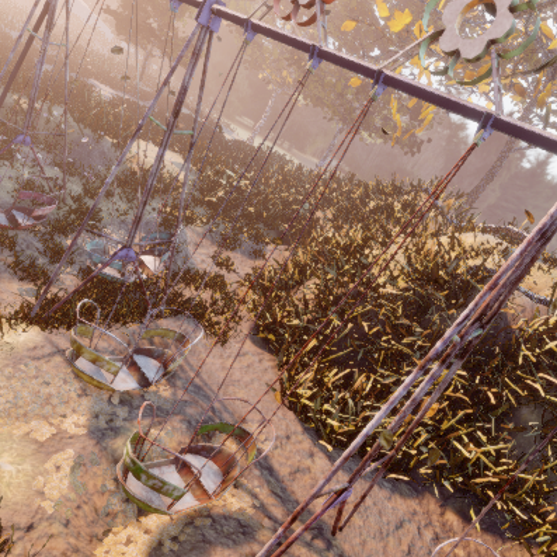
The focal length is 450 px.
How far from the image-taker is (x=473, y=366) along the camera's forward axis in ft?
35.5

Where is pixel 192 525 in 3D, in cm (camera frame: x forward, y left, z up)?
(645, 131, -379)

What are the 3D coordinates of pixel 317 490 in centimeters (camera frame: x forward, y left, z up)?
(454, -41, -224)

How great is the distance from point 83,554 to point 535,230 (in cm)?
622

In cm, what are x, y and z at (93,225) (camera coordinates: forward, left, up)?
(1363, 568, 156)

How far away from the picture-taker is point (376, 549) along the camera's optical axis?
24.2ft

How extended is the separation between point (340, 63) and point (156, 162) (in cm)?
380

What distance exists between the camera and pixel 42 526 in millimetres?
5000

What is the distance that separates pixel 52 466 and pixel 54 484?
1.12 feet

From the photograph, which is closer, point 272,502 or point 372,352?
point 272,502

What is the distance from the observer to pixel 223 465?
7002 millimetres

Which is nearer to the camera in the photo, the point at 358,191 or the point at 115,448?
the point at 115,448

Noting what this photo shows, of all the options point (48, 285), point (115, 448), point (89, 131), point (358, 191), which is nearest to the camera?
point (115, 448)

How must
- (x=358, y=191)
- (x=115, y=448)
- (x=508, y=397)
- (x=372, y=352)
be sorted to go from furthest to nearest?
(x=358, y=191), (x=372, y=352), (x=508, y=397), (x=115, y=448)

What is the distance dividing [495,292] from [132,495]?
4718 millimetres

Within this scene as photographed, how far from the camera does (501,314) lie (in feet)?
36.7

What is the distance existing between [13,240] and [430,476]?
1098 centimetres

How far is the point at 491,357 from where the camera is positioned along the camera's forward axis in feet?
34.0

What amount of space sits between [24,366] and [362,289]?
8681 mm

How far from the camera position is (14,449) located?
597 centimetres

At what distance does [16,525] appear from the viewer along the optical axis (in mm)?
4880

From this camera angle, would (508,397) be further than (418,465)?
Yes

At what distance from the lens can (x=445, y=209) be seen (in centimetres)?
531
